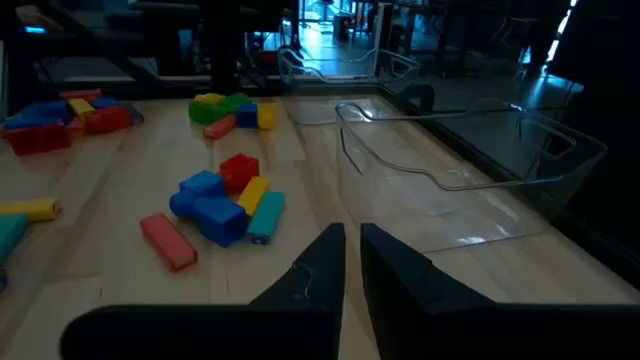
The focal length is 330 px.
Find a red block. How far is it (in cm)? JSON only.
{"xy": [176, 251], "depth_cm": 29.2}
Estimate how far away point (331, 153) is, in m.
0.51
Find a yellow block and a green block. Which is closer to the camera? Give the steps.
Yellow block: pixel (250, 199), depth ≈ 36.5 cm
Green block: pixel (263, 225), depth ≈ 33.1 cm
Depths: 33.1 < 36.5
Answer: green block
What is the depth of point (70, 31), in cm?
58.2
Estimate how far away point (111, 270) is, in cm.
28.7
